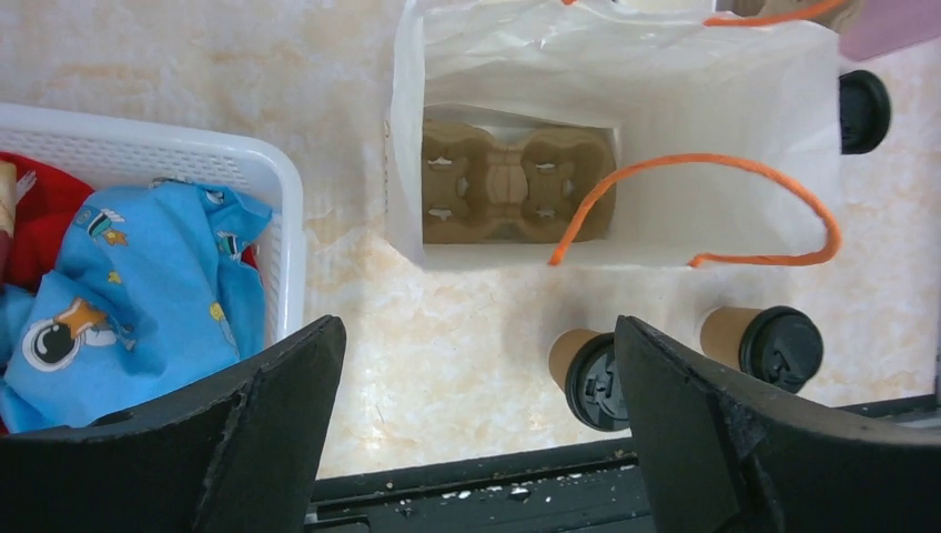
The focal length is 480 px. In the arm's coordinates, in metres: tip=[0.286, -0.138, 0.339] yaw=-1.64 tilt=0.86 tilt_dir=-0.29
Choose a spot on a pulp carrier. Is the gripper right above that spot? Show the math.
Pulp carrier: pixel (516, 183)
Going straight down, the gripper lands at: (395, 273)
Gap right in the picture ≈ 0.107 m
Gap up in the picture ≈ 0.084 m
Picture right, in the arm's axes = (cos(yaw), sin(yaw)) = (cos(-1.64), sin(-1.64)) = (-0.069, -0.998)
Picture up, in the arm's axes = (-sin(yaw), cos(yaw)) = (0.998, -0.069)
Move = gap right * picture right + gap up * picture up = 0.107 * (-0.069, -0.998) + 0.084 * (0.998, -0.069) = (0.076, -0.113) m
Target = tip + move = (0.286, -0.138) + (0.076, -0.113) = (0.362, -0.251) m
Length of the move = sqrt(0.076^2 + (-0.113)^2) = 0.136 m
Lined up (within 0.02 m)? 0.136 >= 0.02, so no
